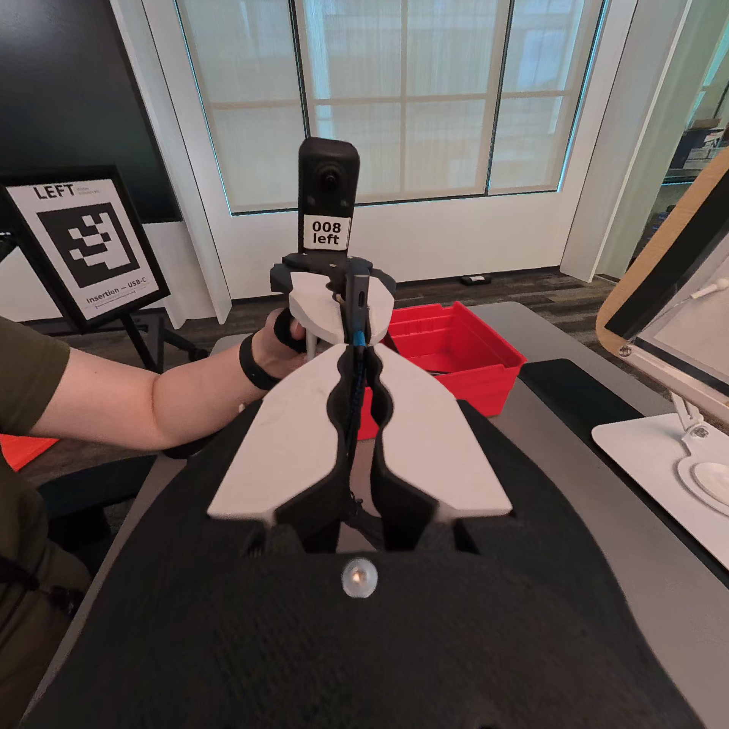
[request] Estimate how far point (283, 37) lies from point (293, 398) in the physical scene. In cm, please. Number only.
[reply] 305
[request] Tell me if point (478, 142) is beyond 600 cm from the camera. (Y/N)
[reply] N.
[request] How far away does point (614, 277) sit from the point where this was shot? In cm, please. Number only.
[reply] 300
[request] Distance from point (614, 277) to point (701, 689)? In cm, please. Number only.
[reply] 371
[request] Hey, which is nearer the camera, point (283, 37) or point (701, 689)?
[reply] point (701, 689)
[request] Give the 3D distance separating point (518, 502) and point (478, 142). In cm, please. Number only.
[reply] 331
[request] Measure how much further back point (246, 279) is relative to point (518, 502). In cm, please. Number only.
[reply] 271
[request] Compute the depth of point (293, 398) in camera coordinates. In cm, please. Number only.
[reply] 10
